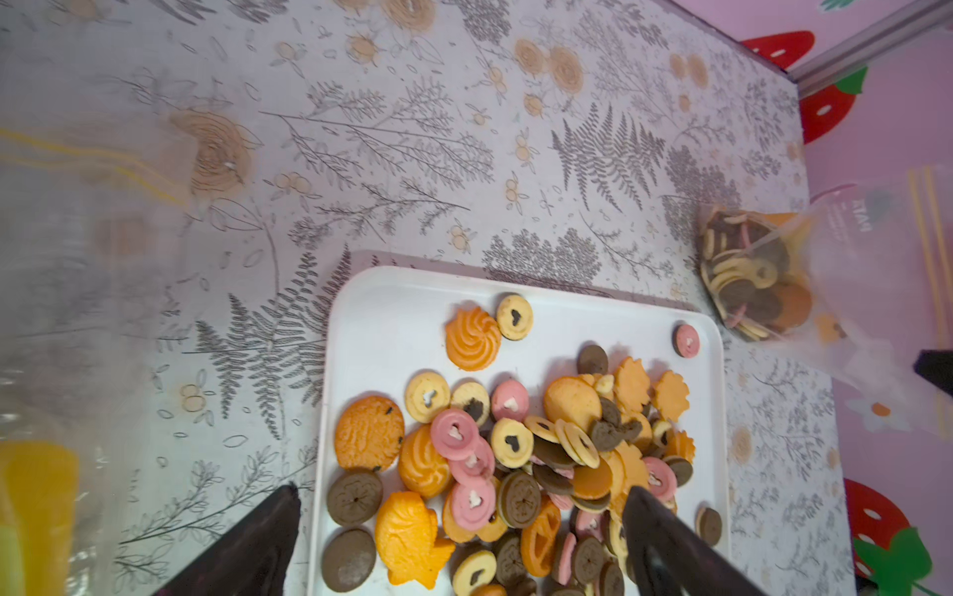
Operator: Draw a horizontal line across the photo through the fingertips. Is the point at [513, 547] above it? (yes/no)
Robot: no
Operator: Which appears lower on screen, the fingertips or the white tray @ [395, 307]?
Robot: the fingertips
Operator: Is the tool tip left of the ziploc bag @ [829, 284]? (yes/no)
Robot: yes
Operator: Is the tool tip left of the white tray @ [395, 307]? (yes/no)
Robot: no
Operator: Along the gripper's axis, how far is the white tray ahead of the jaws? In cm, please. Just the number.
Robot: 12.9
